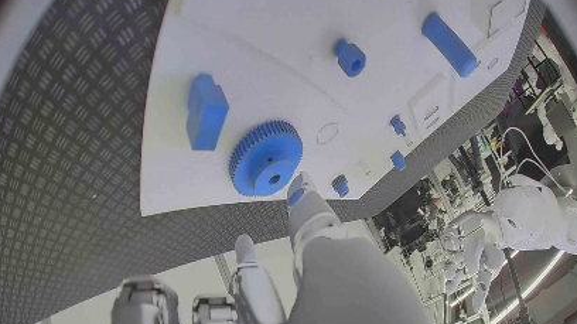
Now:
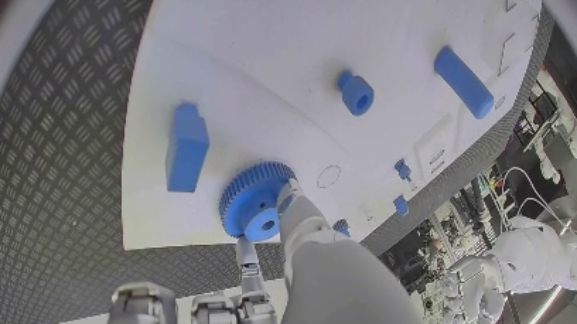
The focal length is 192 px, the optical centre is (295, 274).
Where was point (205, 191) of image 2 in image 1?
[220, 151]
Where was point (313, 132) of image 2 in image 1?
[312, 93]
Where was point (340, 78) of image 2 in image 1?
[336, 45]
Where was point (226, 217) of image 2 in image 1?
[236, 174]
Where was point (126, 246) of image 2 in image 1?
[143, 213]
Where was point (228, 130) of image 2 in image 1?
[238, 96]
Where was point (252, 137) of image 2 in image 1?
[259, 101]
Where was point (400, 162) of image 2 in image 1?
[395, 117]
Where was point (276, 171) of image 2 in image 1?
[281, 129]
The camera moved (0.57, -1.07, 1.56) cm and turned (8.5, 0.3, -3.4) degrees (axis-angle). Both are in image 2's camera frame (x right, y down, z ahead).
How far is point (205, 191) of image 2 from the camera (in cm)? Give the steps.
Same point in image 1: (220, 151)
Lens distortion: too large to triangulate
Depth by eye: about 10.8 cm
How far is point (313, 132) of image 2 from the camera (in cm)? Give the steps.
Same point in image 1: (312, 93)
Lens distortion: too large to triangulate
Depth by eye: about 10.9 cm
